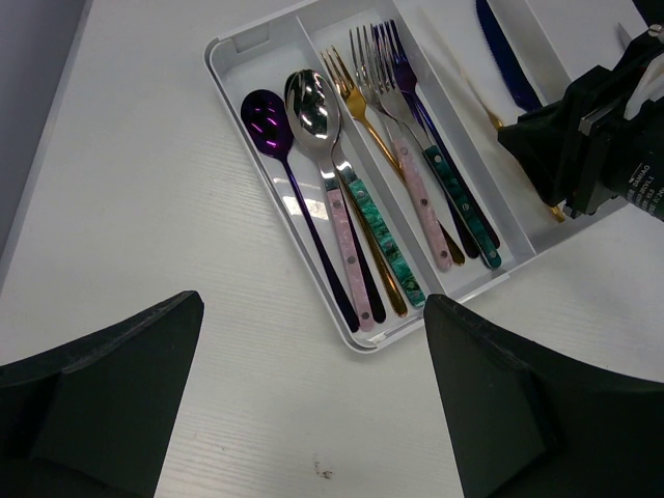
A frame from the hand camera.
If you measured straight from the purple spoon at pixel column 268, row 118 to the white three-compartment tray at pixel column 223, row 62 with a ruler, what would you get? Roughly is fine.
Straight line: 0.06 meters.
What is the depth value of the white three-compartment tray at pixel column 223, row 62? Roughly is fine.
Approximately 0.33 meters.
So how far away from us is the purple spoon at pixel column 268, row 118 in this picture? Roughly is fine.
Its depth is about 0.32 meters.
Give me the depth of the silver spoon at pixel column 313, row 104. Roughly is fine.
Approximately 0.32 meters.
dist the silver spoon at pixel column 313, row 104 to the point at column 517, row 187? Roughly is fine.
About 0.19 meters.
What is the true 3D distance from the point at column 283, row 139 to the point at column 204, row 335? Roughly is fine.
Roughly 0.17 meters in a straight line.
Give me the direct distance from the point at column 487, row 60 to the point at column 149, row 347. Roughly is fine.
Estimated: 0.38 meters.
